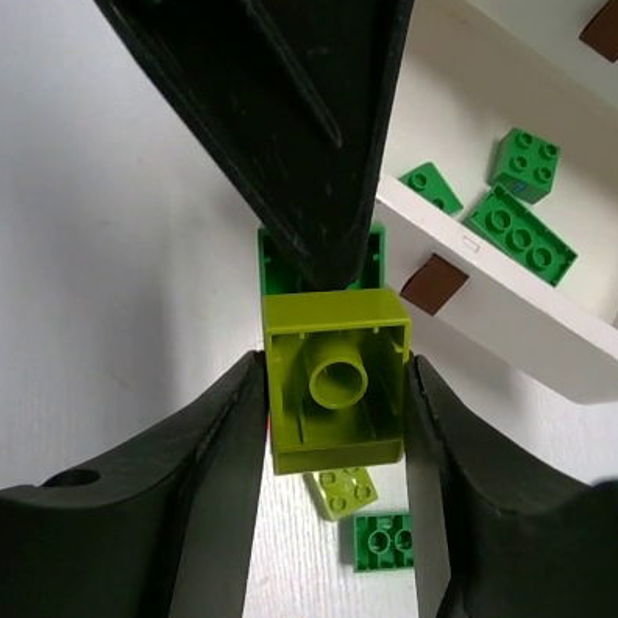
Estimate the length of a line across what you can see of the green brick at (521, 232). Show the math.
Actual span ≈ 6.3 cm
Opposite edges: (480, 203), (568, 265)
Span in the image = √((568 − 480)² + (265 − 203)²) = 108 px
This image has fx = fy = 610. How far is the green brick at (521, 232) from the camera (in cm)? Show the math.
Distance from the camera = focal length × actual span ÷ span in the image = 610 × 6.3 ÷ 108 = 35.6 cm
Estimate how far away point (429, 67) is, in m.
0.369
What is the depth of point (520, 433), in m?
0.420
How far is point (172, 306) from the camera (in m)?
0.376
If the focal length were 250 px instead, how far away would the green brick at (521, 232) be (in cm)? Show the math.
Distance from the camera = focal length × actual span ÷ span in the image = 250 × 6.3 ÷ 108 = 14.6 cm
